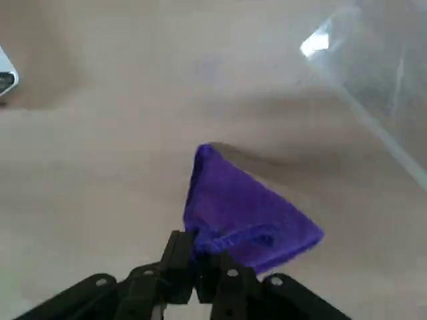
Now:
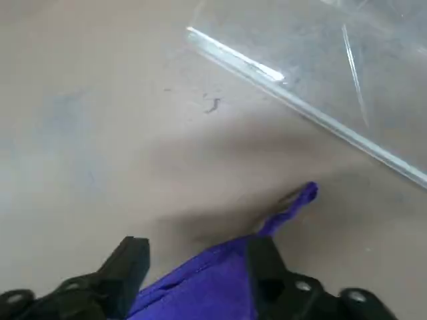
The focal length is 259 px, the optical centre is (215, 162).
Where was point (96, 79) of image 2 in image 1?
[244, 49]
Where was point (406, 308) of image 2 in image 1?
[371, 207]
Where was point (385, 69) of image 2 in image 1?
[405, 83]
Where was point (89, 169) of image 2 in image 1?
[224, 99]
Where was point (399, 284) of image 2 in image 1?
[372, 194]
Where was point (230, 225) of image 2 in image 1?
[294, 146]
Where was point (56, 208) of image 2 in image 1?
[198, 116]
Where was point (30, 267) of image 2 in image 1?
[172, 145]
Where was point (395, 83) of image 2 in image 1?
[407, 92]
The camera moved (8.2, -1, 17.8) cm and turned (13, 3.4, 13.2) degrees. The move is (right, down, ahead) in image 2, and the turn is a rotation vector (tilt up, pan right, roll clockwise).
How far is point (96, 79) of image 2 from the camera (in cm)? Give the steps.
Match in image 1: (244, 49)
Lens distortion: small
Corrected for the turn = (244, 49) rotated by (-13, -3.4, -13.2) degrees = (209, 112)
Shift in x = 209 - 96 = 113 px
Pixels from centre = 209 - 215 = -6 px
Depth = (focal length * move right - pixels from centre * move ahead) / shift = (259 * 8.2 - (-6) * 17.8) / 113 = (2123.8 - (-106.8)) / 113 = 2230.6 / 113 = 19.7 cm
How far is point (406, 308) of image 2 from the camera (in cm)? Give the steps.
Match in image 1: (371, 207)
Lens distortion: small
Corrected for the turn = (371, 207) rotated by (-13, -3.4, -13.2) degrees = (371, 231)
Shift in y = 231 - 308 = -77 px
Pixels from centre = 231 - 162 = 69 px
Depth = (focal length * move down - pixels from centre * move ahead) / shift = (259 * (-1) - 69 * 17.8) / (-77) = (-259 - 1228.2) / (-77) = -1487.2 / (-77) = 19.3 cm
